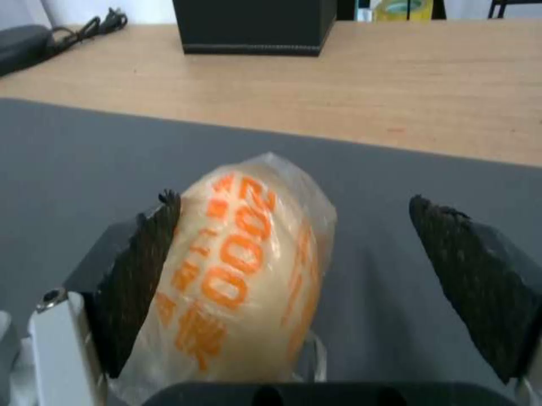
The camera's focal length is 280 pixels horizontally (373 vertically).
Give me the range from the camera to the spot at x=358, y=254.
153 millimeters
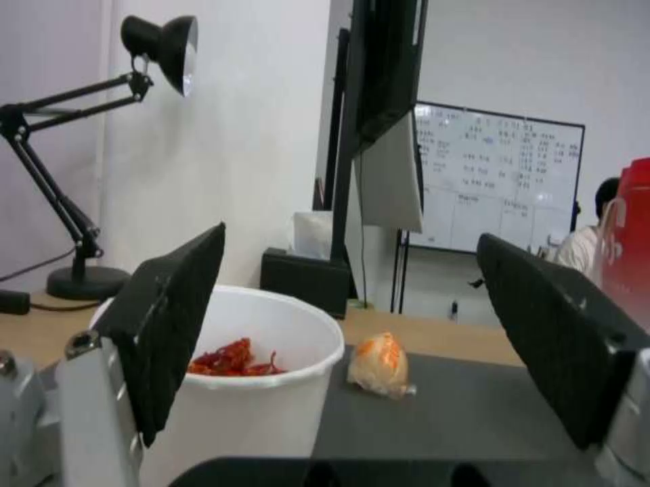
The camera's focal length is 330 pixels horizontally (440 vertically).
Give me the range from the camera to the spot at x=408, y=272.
3116 millimeters
